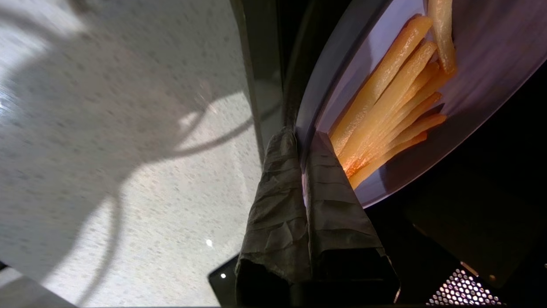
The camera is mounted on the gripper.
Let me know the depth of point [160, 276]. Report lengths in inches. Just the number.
11.0
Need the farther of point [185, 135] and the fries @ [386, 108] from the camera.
point [185, 135]
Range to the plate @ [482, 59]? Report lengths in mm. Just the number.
184
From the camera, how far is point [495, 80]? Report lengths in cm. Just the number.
20.0
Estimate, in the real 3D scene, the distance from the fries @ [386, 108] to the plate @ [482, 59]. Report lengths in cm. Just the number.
8.5
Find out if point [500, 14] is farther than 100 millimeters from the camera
Yes
